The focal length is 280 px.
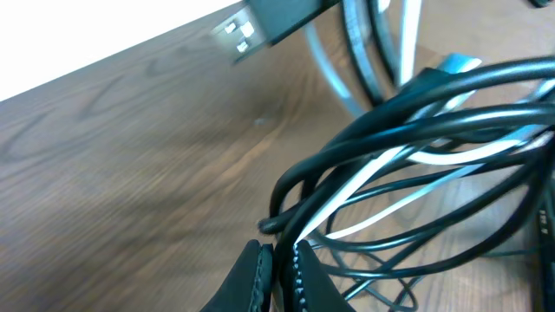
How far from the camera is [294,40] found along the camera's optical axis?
26.20 inches

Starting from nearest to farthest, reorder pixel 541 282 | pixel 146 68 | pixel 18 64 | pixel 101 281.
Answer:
1. pixel 101 281
2. pixel 541 282
3. pixel 18 64
4. pixel 146 68

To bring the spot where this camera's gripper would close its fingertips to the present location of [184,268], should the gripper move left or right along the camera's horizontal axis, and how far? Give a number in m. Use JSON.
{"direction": "left", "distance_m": 0.098}

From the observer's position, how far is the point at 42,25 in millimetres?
398

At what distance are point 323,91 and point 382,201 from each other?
249mm

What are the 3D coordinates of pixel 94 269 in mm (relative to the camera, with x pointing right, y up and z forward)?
(-183, -113, 276)

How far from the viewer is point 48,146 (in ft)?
1.187

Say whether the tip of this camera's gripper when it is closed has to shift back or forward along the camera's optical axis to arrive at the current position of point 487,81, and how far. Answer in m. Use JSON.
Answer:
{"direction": "back", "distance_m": 0.026}

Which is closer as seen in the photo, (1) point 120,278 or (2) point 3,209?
(1) point 120,278

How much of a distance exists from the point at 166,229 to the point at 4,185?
0.193 meters

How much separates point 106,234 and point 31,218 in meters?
0.081

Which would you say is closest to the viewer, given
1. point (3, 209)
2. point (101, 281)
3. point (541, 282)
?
point (101, 281)

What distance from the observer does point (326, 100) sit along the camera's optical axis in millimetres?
528

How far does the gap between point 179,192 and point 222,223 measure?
6.8 centimetres

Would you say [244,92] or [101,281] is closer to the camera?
[101,281]

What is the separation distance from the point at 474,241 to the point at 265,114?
0.352 meters

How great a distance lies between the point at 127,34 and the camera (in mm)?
519

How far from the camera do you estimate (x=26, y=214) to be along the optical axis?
11.84 inches

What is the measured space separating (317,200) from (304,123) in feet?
1.288

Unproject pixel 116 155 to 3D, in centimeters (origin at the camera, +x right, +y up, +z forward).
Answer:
(-21.5, 0.1, 37.0)

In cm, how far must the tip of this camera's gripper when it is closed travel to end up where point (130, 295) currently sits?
24.4

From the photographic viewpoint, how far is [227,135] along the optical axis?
1.397ft

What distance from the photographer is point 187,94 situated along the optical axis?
474 millimetres

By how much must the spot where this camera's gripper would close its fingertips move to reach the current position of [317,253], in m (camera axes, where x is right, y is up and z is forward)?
(0.045, -0.078, 0.228)

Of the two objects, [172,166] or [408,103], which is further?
[172,166]

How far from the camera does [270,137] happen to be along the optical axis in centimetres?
43.9

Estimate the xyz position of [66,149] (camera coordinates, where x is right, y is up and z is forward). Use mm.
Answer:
(-278, 9, 363)
